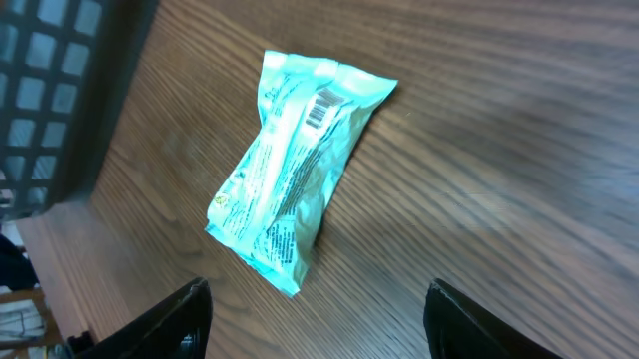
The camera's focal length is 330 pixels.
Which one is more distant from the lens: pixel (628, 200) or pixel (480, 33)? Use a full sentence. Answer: Out of pixel (628, 200) and pixel (480, 33), the one further from the camera is pixel (480, 33).
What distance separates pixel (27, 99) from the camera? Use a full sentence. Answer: The distance from the camera to pixel (27, 99) is 26 cm.
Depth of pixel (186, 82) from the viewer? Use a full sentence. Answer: The scene depth at pixel (186, 82) is 27 cm.
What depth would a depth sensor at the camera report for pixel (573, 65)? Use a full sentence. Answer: Measured from the camera, pixel (573, 65) is 13 cm away.
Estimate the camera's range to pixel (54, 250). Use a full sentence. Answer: The scene depth at pixel (54, 250) is 42 cm.
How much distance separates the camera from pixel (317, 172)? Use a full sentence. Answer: Pixel (317, 172) has a depth from the camera of 17 cm.
